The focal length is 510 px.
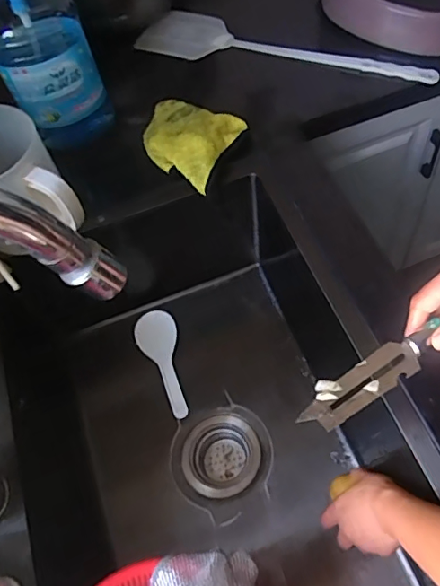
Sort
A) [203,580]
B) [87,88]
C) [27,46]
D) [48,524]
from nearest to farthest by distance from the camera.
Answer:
[203,580] → [27,46] → [87,88] → [48,524]

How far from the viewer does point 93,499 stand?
1.193 meters

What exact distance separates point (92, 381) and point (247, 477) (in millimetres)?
603

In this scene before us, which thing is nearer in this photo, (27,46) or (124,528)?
(27,46)

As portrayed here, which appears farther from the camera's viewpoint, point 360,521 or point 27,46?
point 27,46

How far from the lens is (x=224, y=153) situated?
0.668 m

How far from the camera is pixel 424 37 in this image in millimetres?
754

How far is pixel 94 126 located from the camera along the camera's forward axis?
2.497ft

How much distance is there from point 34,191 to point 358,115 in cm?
46.8

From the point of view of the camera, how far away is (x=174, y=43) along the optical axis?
822 mm

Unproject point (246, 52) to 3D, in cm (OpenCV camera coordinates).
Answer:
(4.6, -40.1, 82.1)

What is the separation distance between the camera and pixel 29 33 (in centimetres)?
60.2

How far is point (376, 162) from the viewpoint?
869 millimetres

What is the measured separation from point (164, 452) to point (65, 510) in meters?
0.243

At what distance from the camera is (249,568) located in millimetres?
484

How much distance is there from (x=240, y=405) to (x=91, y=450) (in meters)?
0.603

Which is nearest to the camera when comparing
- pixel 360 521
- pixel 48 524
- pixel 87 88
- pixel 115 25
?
pixel 360 521

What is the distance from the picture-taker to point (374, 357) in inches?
15.47

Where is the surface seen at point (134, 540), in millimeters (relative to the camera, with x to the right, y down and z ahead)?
(-190, 566, 1215)

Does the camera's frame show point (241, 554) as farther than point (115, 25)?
No

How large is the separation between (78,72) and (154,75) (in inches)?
8.84

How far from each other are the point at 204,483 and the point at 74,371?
1.854ft

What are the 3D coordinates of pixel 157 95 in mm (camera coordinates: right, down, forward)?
(-107, -349, 887)
